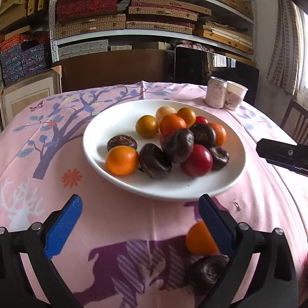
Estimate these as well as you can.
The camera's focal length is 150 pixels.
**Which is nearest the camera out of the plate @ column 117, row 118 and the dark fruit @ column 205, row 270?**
the dark fruit

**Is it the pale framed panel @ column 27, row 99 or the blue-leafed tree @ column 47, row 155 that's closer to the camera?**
the blue-leafed tree

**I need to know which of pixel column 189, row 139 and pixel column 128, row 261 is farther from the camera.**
pixel column 189, row 139

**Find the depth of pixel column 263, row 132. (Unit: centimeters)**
31.5 centimetres

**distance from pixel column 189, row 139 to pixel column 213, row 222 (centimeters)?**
9.2 centimetres

